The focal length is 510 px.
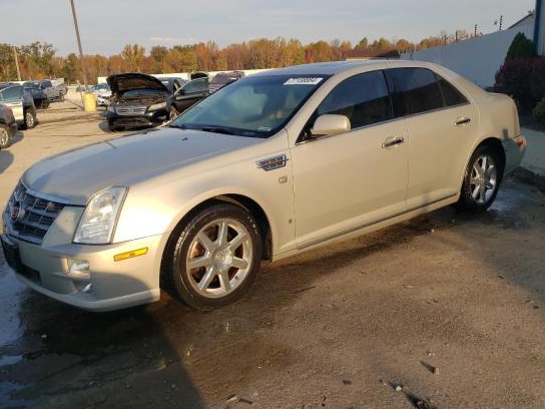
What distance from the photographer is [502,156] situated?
553 centimetres

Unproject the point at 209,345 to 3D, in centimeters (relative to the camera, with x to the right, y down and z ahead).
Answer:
(-39, 88, 323)

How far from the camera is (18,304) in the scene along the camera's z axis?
3.94 metres

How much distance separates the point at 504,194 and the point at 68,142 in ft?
35.4

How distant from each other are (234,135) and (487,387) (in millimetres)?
2420

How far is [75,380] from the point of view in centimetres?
292

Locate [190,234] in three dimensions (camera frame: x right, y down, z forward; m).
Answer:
(-0.53, 0.19, 3.37)

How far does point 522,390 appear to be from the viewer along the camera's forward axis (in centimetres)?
268

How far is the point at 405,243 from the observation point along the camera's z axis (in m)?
4.85

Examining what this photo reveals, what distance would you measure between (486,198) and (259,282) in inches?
112

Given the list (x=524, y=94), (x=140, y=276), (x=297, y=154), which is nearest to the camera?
(x=140, y=276)

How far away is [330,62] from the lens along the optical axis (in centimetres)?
500

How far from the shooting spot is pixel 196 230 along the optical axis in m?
3.39

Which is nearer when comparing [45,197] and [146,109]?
[45,197]

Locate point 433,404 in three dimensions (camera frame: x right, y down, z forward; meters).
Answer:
(0.80, 0.99, 2.59)

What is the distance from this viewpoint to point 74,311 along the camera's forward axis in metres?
3.77

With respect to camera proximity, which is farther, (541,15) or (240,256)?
(541,15)

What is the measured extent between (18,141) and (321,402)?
1396 cm

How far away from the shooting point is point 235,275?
3.71 metres

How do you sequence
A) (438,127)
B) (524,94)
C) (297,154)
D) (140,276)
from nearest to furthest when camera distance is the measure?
1. (140,276)
2. (297,154)
3. (438,127)
4. (524,94)

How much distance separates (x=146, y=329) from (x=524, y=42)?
52.4ft

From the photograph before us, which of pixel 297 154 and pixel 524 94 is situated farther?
pixel 524 94

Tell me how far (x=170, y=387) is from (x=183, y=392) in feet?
0.30
